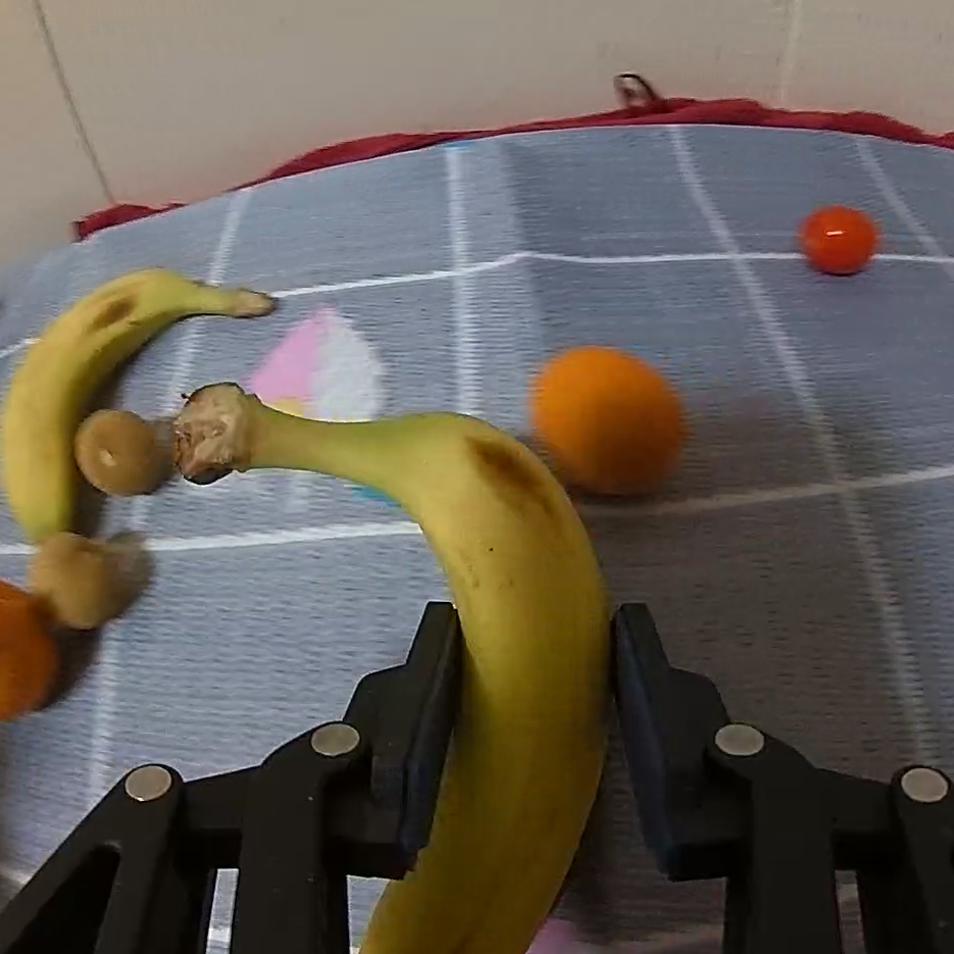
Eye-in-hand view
A grasp on the small orange fruit at pixel (607,418) requires a jaw opening of about 4cm.
Relative to the camera, the red tomato at pixel (840,239) sits at a depth of 20cm.
For the small brown fruit at pixel (119,451) versus the banana at pixel (448,930), the deeper object is the small brown fruit.
Along the camera's viewing axis, the small orange fruit at pixel (607,418) is 14cm out.
